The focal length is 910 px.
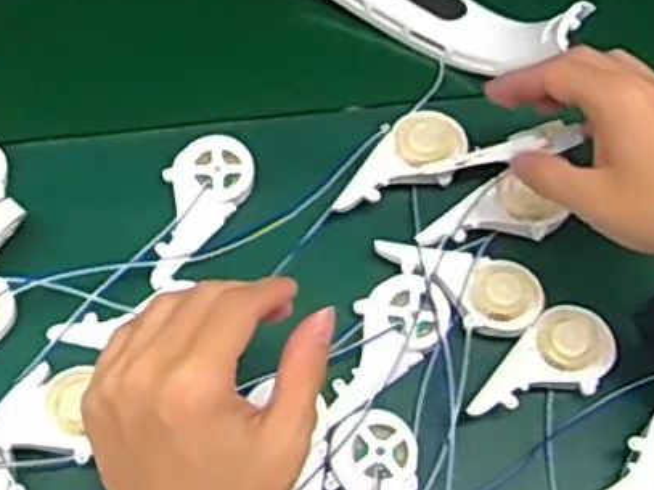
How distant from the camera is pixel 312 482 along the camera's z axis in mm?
453

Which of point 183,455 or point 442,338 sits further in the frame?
point 442,338

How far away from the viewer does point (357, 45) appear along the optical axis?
625 mm

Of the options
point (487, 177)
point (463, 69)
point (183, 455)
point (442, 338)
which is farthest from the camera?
point (463, 69)

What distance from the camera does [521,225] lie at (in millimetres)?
519

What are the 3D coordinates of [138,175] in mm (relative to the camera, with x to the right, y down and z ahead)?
(-109, -40, 530)

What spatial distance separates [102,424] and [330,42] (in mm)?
358

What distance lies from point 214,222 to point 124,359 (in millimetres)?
173

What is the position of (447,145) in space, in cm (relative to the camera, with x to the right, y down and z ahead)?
(7.2, -5.9, 54.6)

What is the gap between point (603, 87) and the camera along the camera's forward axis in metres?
0.430

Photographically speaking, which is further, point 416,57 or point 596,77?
point 416,57

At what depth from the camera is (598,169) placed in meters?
0.427

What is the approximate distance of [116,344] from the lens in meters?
0.374

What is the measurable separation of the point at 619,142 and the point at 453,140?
0.138 metres

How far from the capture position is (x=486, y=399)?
0.465 m

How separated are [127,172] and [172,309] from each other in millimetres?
181

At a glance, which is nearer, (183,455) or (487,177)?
(183,455)

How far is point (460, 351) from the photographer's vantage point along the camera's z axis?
1.566 feet

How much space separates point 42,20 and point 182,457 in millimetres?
419

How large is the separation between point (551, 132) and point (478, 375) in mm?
150

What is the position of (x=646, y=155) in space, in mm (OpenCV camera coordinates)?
(144, -40, 414)

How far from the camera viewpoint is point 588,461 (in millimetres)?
472

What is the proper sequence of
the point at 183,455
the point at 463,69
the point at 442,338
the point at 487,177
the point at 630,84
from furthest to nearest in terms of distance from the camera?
the point at 463,69
the point at 487,177
the point at 442,338
the point at 630,84
the point at 183,455
